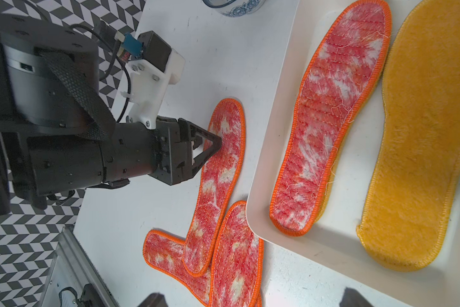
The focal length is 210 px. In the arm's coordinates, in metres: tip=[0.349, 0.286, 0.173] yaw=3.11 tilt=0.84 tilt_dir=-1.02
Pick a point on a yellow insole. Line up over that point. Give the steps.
Yellow insole: at (443, 62)
Where the gripper would land: (309, 259)
Error right in the picture ≈ 0.120 m
Error up in the picture ≈ 0.160 m
Picture right, in the arm's axes = (cos(yaw), sin(yaw)) = (cos(3.11), sin(3.11)) = (-1.000, 0.032)
Picture up, in the arm's axes = (-sin(yaw), cos(yaw)) = (-0.032, -1.000)
Move = error right × picture right + error up × picture up = 0.120 × (-1.000, 0.032) + 0.160 × (-0.032, -1.000) = (-0.125, -0.156) m
New position = tip + move = (0.349, 0.286) + (-0.125, -0.156) = (0.224, 0.130) m
Length of the move = √((-0.125)² + (-0.156)²) = 0.200 m
Lined up to begin with (within 0.02 m)? 0.200 ≥ 0.02, so no
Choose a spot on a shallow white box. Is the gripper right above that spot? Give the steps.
Shallow white box: at (437, 289)
Where the gripper would land: (309, 259)
Error right in the picture ≈ 0.093 m
Error up in the picture ≈ -0.018 m
Picture right, in the arm's axes = (cos(yaw), sin(yaw)) = (cos(3.11), sin(3.11)) = (-1.000, 0.032)
Picture up, in the arm's axes = (-sin(yaw), cos(yaw)) = (-0.032, -1.000)
Move = error right × picture right + error up × picture up = 0.093 × (-1.000, 0.032) + (-0.018) × (-0.032, -1.000) = (-0.092, 0.021) m
New position = tip + move = (0.349, 0.286) + (-0.092, 0.021) = (0.257, 0.307) m
Length of the move = √((-0.092)² + 0.021²) = 0.094 m
Lined up (within 0.02 m)? 0.094 ≥ 0.02, so no
